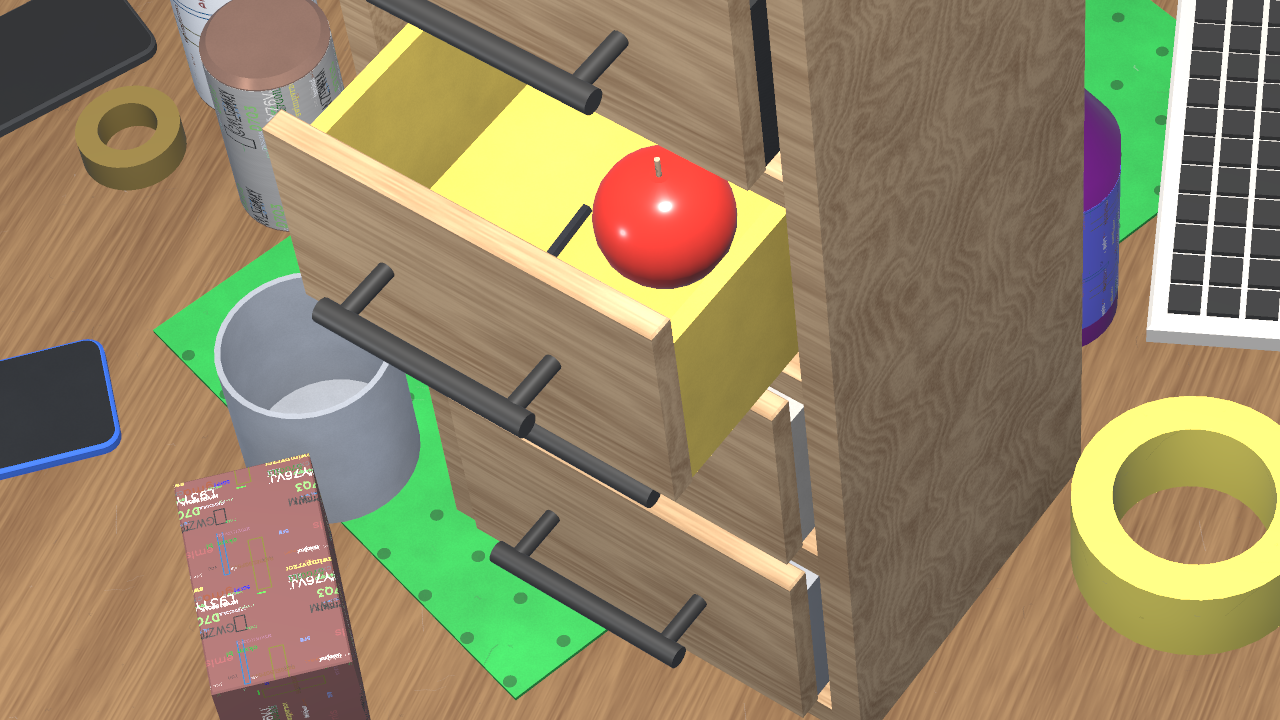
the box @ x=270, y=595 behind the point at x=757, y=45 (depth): 0.36 metres
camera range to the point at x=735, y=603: 1.69 metres
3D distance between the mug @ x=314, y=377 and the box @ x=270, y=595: 0.18 metres
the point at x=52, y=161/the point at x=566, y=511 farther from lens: The point at x=52, y=161
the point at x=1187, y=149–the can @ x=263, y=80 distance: 0.47 metres
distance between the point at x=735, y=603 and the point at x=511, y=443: 0.13 metres
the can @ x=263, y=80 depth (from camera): 1.86 metres
